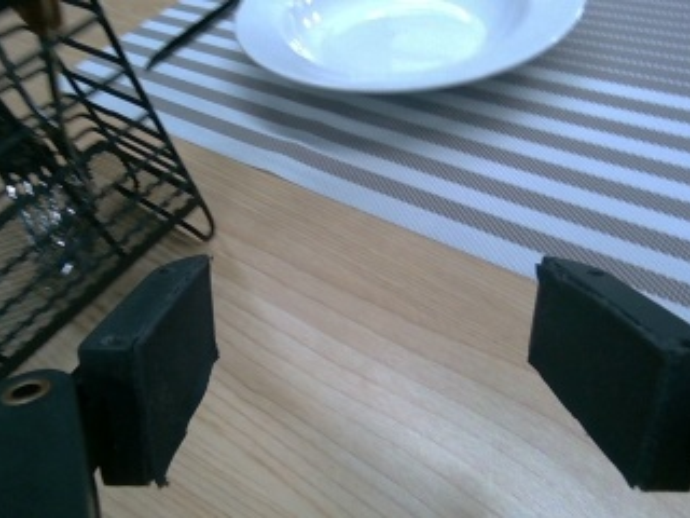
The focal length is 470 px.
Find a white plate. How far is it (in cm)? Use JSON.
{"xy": [352, 46], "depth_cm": 31.5}
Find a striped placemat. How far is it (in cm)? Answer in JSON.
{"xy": [600, 158], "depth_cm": 23.0}
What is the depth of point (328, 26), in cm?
33.2
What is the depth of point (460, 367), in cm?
17.6
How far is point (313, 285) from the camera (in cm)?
20.8
